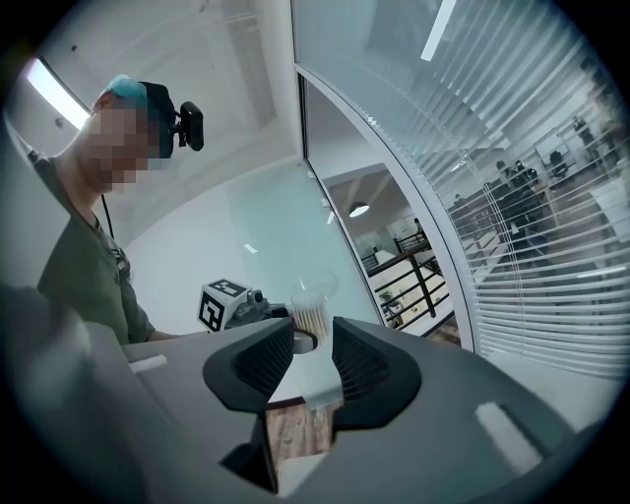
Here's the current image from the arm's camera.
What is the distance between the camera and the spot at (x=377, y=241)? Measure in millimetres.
5903
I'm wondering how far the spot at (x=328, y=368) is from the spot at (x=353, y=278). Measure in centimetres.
82.8
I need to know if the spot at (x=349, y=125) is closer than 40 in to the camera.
no
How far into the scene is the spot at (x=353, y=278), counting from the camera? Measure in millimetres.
1235
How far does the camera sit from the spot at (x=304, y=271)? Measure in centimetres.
123.2
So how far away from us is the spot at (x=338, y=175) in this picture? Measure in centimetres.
167.3
